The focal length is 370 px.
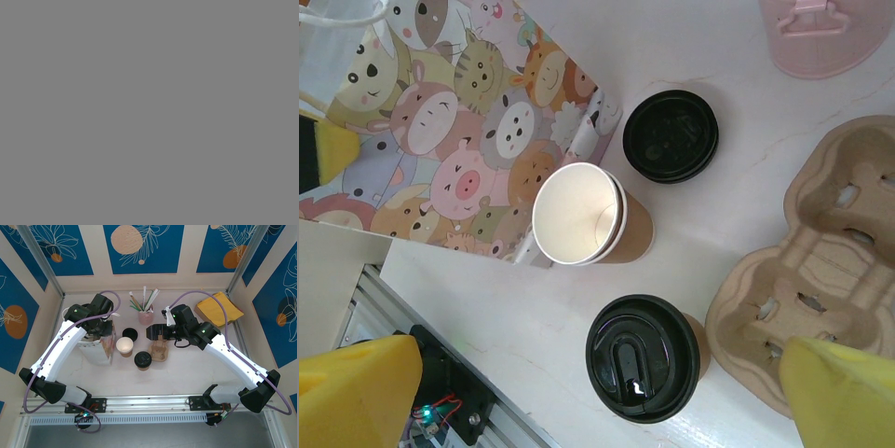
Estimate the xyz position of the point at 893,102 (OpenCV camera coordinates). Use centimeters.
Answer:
(23.7, -9.7, 28.8)

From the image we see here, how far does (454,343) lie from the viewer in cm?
50.7

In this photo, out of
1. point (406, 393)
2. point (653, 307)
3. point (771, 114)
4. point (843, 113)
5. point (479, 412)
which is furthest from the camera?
point (479, 412)

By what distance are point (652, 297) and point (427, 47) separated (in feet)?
0.732

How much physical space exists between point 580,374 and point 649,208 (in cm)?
19.1

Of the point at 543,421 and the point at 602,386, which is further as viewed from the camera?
the point at 543,421

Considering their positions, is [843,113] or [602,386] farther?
[843,113]

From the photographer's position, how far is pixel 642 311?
0.256 m

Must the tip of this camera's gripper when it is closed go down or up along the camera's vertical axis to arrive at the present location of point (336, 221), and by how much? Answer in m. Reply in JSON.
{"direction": "up", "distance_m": 0.035}

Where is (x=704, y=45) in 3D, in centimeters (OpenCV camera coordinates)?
(11.7, -19.1, 39.0)

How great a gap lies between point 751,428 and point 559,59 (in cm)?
35.5

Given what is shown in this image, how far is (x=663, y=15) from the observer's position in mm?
426

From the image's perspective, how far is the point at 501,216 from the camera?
34.3 cm

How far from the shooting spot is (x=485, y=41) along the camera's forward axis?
0.850 ft

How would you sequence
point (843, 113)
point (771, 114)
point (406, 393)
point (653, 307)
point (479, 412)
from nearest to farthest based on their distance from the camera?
point (406, 393) → point (653, 307) → point (843, 113) → point (771, 114) → point (479, 412)

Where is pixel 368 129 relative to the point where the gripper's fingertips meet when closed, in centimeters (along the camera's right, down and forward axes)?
(-13.8, -9.0, 12.4)

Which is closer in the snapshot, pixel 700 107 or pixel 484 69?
pixel 484 69

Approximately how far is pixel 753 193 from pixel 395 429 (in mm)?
321

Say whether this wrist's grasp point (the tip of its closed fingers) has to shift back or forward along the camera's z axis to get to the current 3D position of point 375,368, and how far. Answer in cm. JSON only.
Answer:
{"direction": "back", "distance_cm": 1.7}

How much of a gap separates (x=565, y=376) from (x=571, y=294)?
89 mm

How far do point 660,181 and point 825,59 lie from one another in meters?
0.166

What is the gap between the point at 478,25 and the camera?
25.0 cm

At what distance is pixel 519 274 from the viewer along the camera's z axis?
467mm

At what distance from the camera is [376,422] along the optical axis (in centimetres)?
7.7

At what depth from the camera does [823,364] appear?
7.8 cm

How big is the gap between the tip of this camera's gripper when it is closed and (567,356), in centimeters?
33.1

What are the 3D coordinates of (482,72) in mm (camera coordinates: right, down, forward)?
(-82, -110, 265)
